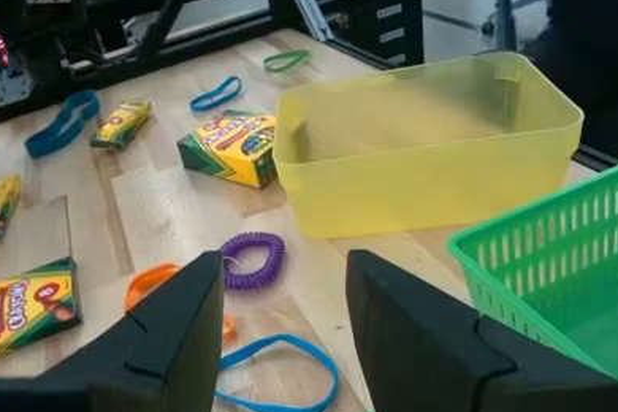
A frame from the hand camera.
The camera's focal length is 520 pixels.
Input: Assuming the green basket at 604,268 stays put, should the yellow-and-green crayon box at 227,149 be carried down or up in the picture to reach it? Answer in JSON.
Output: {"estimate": "down"}
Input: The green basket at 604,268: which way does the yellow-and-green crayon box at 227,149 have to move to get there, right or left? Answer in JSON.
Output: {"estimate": "right"}
